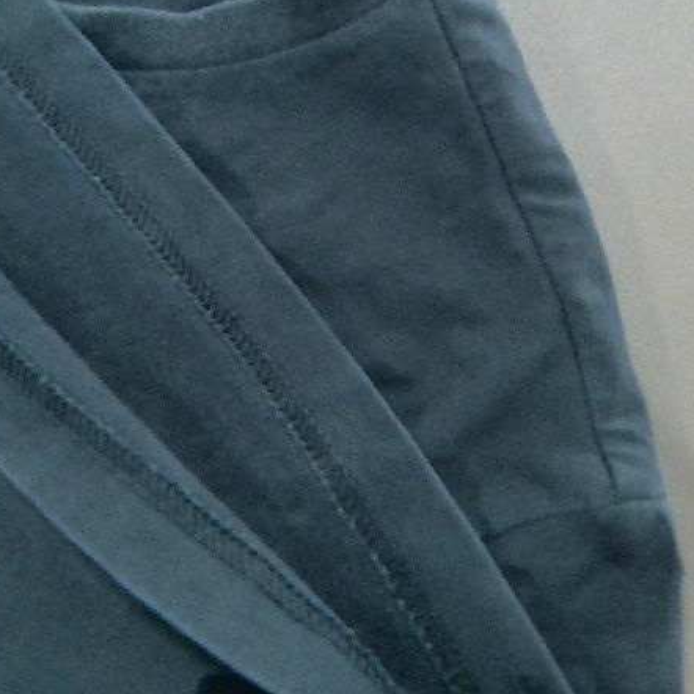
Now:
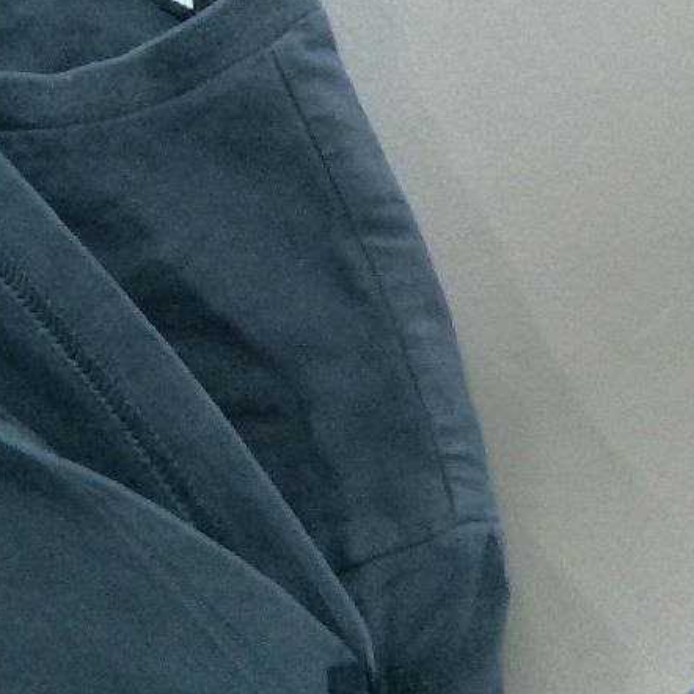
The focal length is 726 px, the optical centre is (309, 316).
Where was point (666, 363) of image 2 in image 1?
out of view
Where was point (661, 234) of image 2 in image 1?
out of view
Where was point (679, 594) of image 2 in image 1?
out of view
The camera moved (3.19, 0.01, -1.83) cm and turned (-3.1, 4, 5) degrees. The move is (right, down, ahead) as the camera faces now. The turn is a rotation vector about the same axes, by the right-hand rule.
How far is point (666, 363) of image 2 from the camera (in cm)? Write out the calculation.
Same point in image 1: out of view, so can't triangulate
Depth ~ 18.6 cm
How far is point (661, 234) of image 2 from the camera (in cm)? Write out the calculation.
Same point in image 1: out of view, so can't triangulate
Depth ~ 18.9 cm
